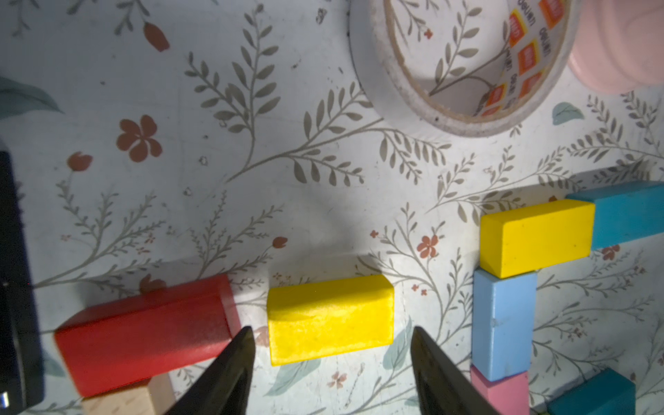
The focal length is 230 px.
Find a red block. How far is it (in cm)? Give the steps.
Location: (144, 341)
Edges: (137, 296), (162, 373)
Size in pixels = sqrt((162 - 137)**2 + (373 - 296)**2) = 81 px
Actual size ~ 3.2 cm
Depth = focal length * actual size / size in pixels = 230 * 3.2 / 81 = 9.1 cm
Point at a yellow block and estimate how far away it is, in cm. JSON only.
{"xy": [330, 320], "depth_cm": 10.5}
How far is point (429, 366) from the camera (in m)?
0.08
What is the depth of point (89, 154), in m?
0.09
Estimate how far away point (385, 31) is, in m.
0.08
